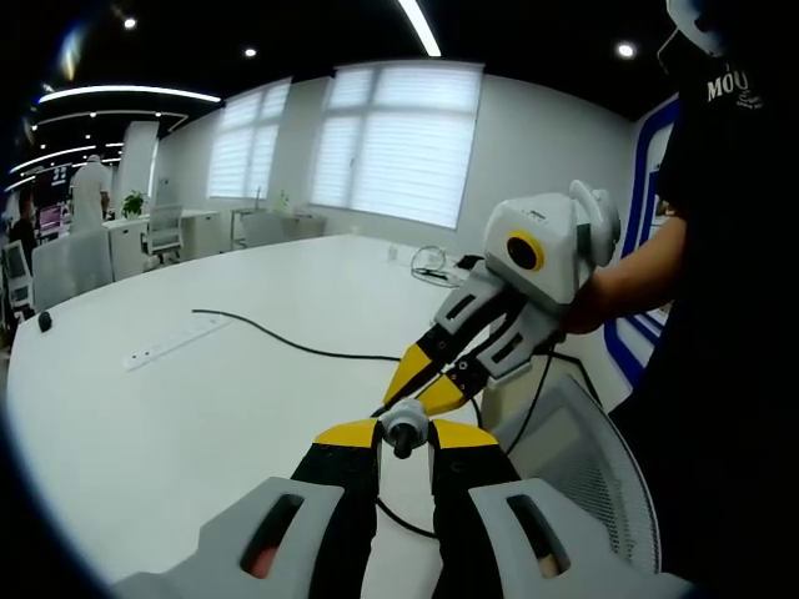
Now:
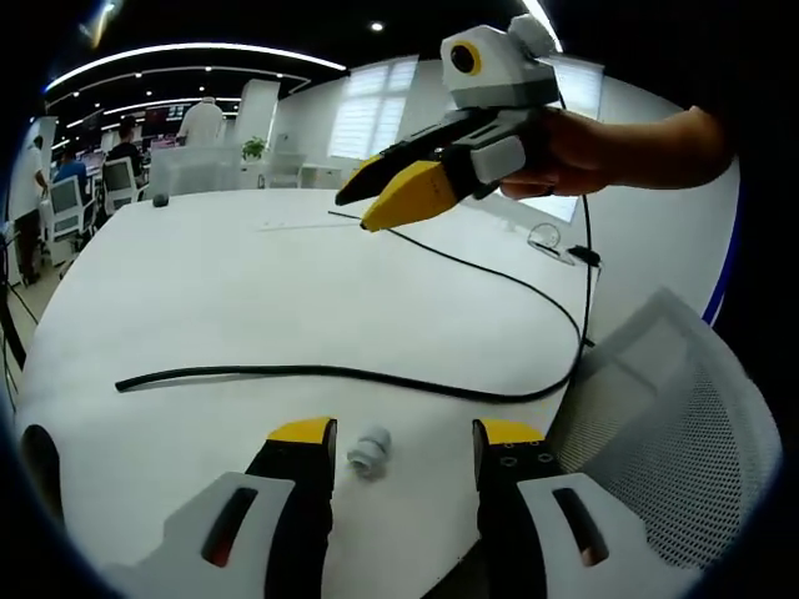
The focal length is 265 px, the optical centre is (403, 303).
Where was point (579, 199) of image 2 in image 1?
[462, 203]
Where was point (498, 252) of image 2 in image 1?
[377, 309]
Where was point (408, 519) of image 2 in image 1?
out of view
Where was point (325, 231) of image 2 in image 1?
[189, 350]
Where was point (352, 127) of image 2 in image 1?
[228, 163]
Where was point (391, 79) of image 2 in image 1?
[264, 106]
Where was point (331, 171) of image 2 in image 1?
[210, 216]
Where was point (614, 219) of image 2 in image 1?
hidden
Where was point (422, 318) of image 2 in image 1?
hidden
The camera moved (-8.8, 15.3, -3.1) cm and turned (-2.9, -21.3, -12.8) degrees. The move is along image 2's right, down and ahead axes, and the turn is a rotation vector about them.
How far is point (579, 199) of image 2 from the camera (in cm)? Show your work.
In image 1: (462, 203)
Lens distortion: too large to triangulate
Estimated depth ≈ 184.1 cm
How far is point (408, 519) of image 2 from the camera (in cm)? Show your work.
In image 1: out of view, so can't triangulate
Estimated depth ≈ 12.2 cm
